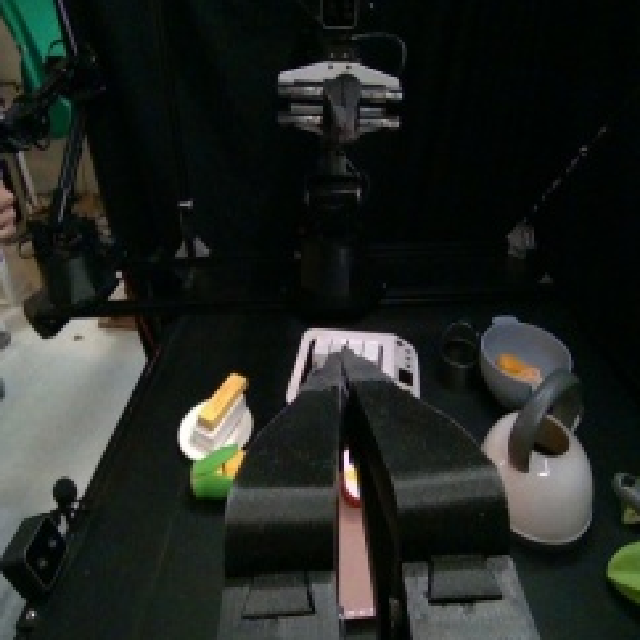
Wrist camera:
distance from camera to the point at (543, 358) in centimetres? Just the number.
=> 59.8
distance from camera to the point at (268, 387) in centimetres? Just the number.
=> 64.5
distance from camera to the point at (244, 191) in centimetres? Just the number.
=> 91.7
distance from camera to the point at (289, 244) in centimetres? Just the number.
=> 95.7
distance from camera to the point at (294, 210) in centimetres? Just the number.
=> 92.4
